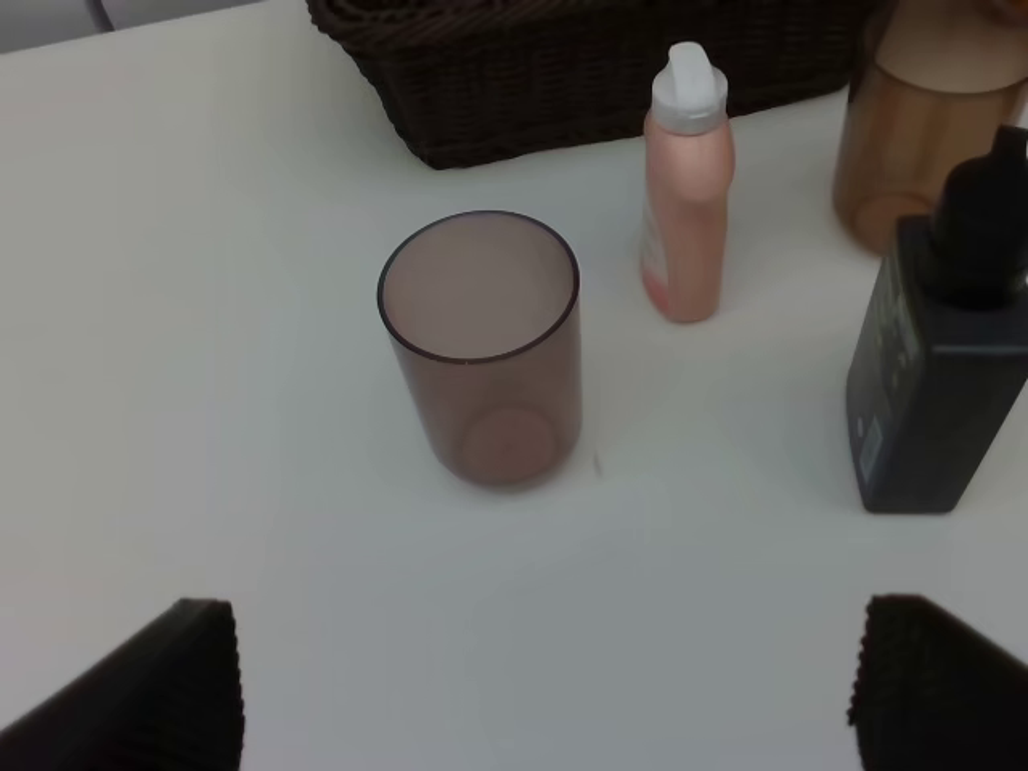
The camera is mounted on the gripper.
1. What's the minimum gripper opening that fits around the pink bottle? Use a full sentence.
Side to side, the width of the pink bottle is about 0.032 m.
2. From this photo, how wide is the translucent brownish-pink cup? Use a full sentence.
The width across the translucent brownish-pink cup works out to 0.066 m.
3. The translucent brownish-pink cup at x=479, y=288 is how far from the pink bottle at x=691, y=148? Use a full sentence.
The distance separating the pink bottle at x=691, y=148 and the translucent brownish-pink cup at x=479, y=288 is roughly 0.097 m.
